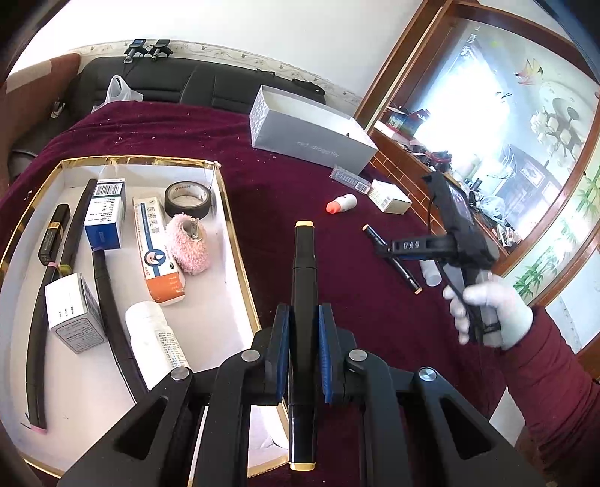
Point to a tape roll, then give the depth in millimeters.
(x=186, y=199), 252 millimeters
is the camera less than 47 millimeters away from the spot at pixel (x=279, y=420)
Write 1 for yes and 0 for no.
0
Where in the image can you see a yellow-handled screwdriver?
no yellow-handled screwdriver in view
The spot at pixel (x=209, y=239) vs the black marker @ (x=305, y=270): is the first one nearer the camera? Write 1 for yes and 0 for no.
0
